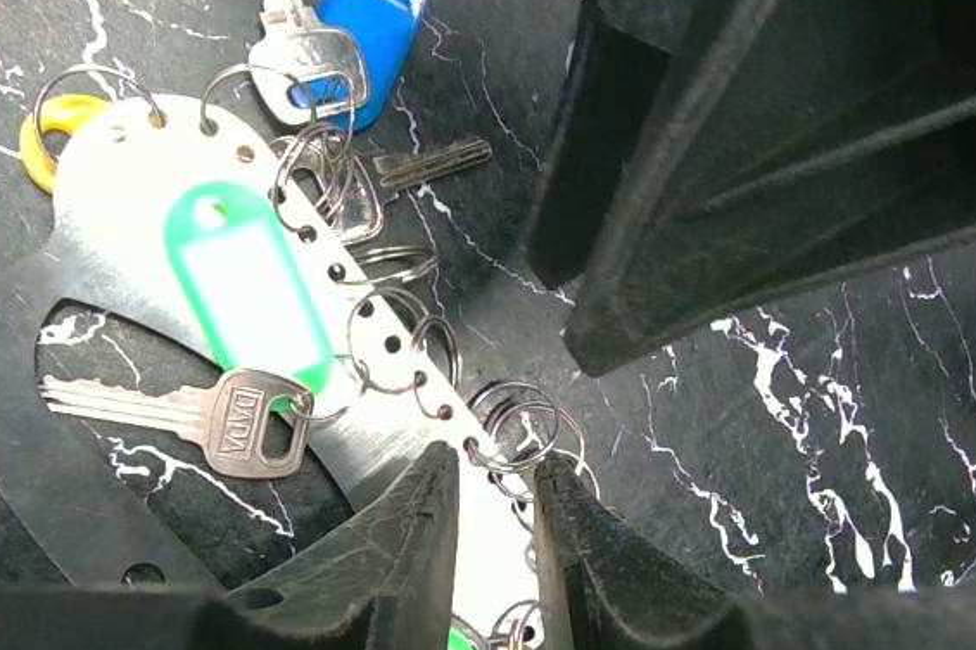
Query: Would nudging the camera leftward bring the green tag seen at <230, 256> closer to the middle of the view? Answer in JSON.
Result: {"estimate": "yes"}
Query: Would the test x > width / 2 evaluate to true for the green tag seen at <230, 256>? Answer in JSON.
Result: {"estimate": "no"}
Query: If the blue-tagged key seen at <373, 2> were slid straight toward the plain silver key seen at <215, 417>, would it move right or left across the image? Answer in JSON.
Result: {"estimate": "left"}
Query: To get the blue-tagged key seen at <373, 2> sliding toward the plain silver key seen at <215, 417>, which side of it do I hit, left or right, camera view? Answer in JSON.
Result: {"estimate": "right"}
